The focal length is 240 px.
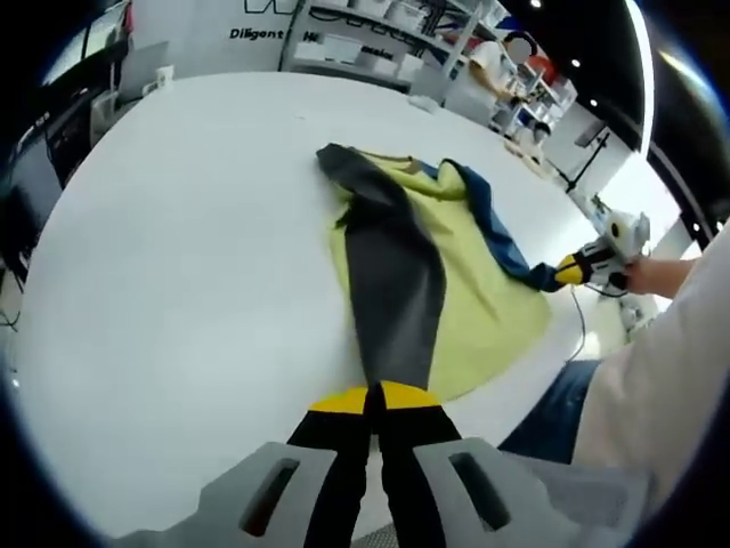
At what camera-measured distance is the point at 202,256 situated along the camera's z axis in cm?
18.0

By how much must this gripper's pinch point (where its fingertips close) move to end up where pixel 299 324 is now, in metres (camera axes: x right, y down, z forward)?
(-0.052, -0.011, 0.057)

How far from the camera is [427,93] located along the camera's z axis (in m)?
1.679

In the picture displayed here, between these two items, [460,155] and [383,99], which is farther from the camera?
[383,99]

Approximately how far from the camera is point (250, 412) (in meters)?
0.130

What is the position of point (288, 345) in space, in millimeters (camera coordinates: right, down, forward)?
(-61, 53, 168)

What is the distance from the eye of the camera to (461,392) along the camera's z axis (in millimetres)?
191

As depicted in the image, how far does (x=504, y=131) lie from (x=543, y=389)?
3.810m

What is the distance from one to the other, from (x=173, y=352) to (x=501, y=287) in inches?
14.44

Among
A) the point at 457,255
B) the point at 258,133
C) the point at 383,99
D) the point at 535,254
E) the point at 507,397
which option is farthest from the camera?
the point at 383,99

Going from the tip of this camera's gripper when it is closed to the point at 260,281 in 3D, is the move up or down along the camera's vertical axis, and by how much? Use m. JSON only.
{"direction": "up", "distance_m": 0.044}

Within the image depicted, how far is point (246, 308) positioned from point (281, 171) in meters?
0.193

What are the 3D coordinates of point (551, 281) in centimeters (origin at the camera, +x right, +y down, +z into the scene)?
(28.6, 1.2, 30.2)

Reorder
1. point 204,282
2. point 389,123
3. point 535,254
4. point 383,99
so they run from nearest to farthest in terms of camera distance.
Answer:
point 204,282 → point 535,254 → point 389,123 → point 383,99

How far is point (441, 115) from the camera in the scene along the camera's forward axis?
0.901 metres

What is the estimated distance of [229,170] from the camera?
25.2 centimetres

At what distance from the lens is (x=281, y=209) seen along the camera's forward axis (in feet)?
0.795

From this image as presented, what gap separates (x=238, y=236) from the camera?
0.206m

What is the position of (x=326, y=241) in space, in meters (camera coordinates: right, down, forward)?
(-0.042, -0.032, 0.237)

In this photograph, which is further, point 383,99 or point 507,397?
point 383,99

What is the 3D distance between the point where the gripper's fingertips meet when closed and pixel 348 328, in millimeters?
72

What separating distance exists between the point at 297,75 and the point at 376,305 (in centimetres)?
96.1

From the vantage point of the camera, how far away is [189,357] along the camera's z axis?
0.133 metres

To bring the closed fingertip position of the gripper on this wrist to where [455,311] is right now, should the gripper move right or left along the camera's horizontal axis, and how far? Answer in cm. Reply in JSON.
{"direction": "right", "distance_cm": 9.3}

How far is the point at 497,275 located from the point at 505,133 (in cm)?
369.3

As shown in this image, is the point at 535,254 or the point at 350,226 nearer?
the point at 350,226

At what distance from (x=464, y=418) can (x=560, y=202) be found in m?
1.271
